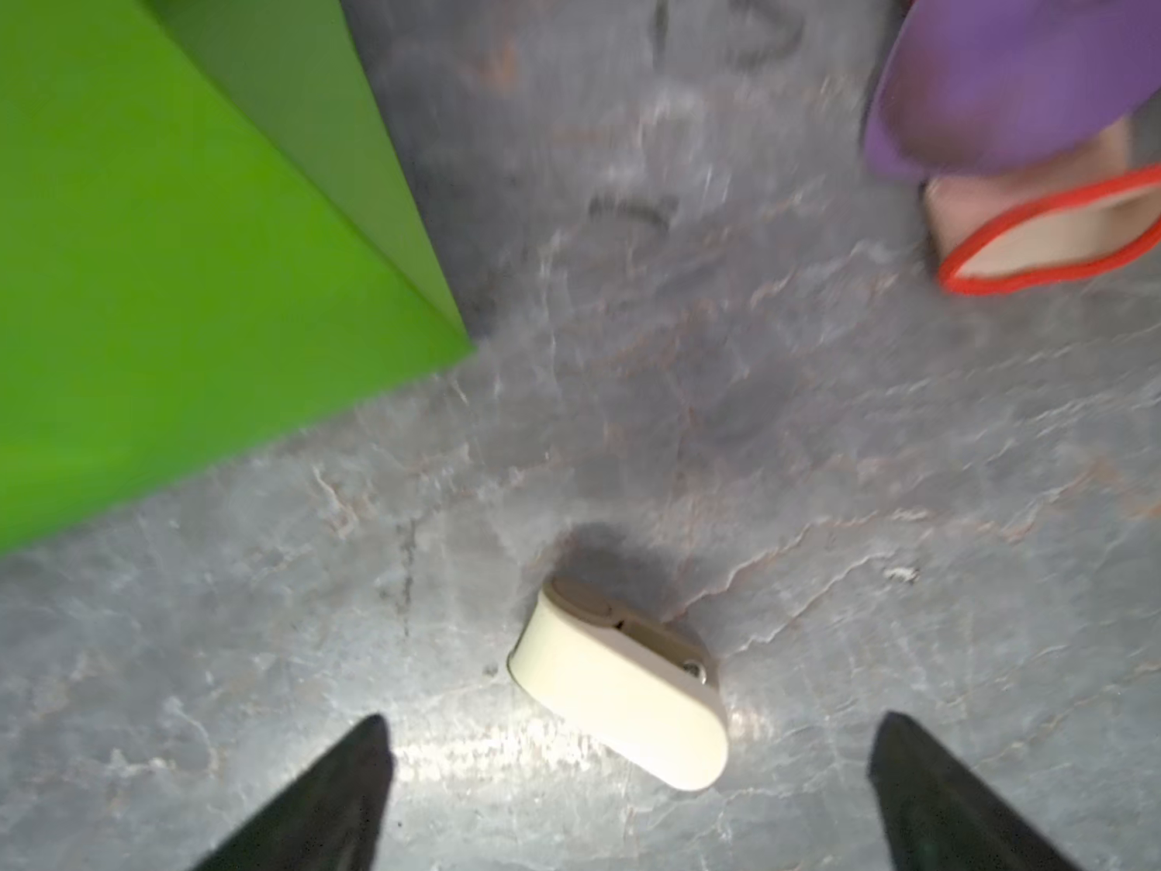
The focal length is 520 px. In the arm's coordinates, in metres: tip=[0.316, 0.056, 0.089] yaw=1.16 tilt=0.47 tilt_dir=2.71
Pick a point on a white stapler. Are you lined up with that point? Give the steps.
White stapler: at (599, 664)
Going straight down, the gripper lands at: (631, 643)
Gap right in the image: about -0.009 m
Gap up in the image: about -0.004 m
Image right, in the arm's axes = (cos(yaw), sin(yaw)) = (cos(1.16), sin(1.16)) = (0.399, 0.917)
Image up, in the arm's axes = (-sin(yaw), cos(yaw)) = (-0.917, 0.399)
Move = gap right * image right + gap up * image up = -0.009 * (0.399, 0.917) + (-0.004) * (-0.917, 0.399) = (0.000, -0.010) m
Goal = tip + move = (0.316, 0.056) + (0.000, -0.010) = (0.316, 0.046) m
Distance to move = sqrt(0.000^2 + (-0.010)^2) = 0.010 m
Lined up (within 0.02 m)? 0.010 < 0.02, so yes
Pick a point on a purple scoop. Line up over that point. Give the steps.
Purple scoop: at (1007, 79)
Going straight down, the gripper lands at: (631, 643)
Gap right in the image: about 0.114 m
Gap up in the image: about 0.159 m
Image right, in the arm's axes = (cos(yaw), sin(yaw)) = (cos(1.16), sin(1.16)) = (0.399, 0.917)
Image up, in the arm's axes = (-sin(yaw), cos(yaw)) = (-0.917, 0.399)
Move = gap right * image right + gap up * image up = 0.114 * (0.399, 0.917) + 0.159 * (-0.917, 0.399) = (-0.100, 0.168) m
Goal = tip + move = (0.316, 0.056) + (-0.100, 0.168) = (0.216, 0.224) m
Distance to move = sqrt((-0.100)^2 + 0.168^2) = 0.196 m
Lined up to begin with (within 0.02 m)? 0.196 >= 0.02, so no
